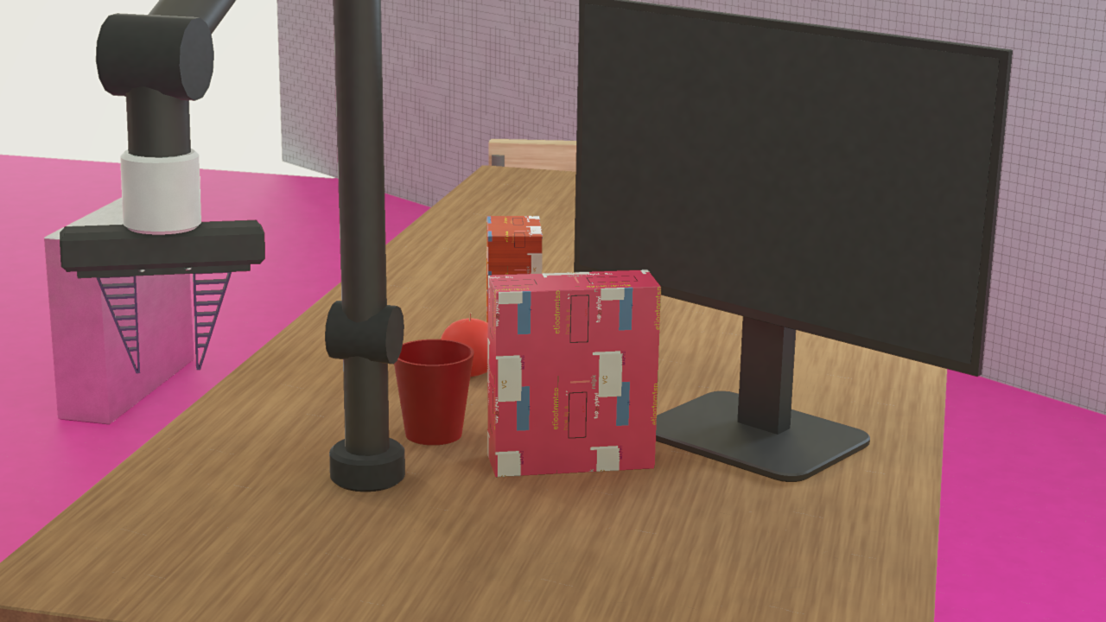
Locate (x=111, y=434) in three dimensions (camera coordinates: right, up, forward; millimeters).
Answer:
(-1091, -307, 4316)

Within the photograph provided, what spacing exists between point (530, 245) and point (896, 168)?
0.550 metres

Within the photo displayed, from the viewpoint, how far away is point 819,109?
5.925 feet

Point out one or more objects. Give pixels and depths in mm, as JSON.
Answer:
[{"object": "monitor", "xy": [791, 199], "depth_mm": 1854}, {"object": "cup", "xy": [434, 389], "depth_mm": 1899}]

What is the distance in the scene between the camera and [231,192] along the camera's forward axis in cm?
667.4

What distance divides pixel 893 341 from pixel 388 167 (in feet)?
16.303

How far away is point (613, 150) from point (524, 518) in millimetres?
476

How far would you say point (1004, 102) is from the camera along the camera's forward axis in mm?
1669

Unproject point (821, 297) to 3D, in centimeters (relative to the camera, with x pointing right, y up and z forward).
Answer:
(28.5, 1.4, 185.7)

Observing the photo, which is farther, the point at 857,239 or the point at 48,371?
the point at 48,371

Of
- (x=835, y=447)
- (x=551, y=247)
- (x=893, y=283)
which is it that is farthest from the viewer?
(x=551, y=247)

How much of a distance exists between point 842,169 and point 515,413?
42.3 cm

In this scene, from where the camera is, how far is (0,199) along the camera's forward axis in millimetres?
6507

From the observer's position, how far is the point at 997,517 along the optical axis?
392.7cm

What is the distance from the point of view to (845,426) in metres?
1.976

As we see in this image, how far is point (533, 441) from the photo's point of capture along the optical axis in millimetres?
1842

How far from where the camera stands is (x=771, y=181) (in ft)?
6.122

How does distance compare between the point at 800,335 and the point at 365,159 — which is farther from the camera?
the point at 800,335
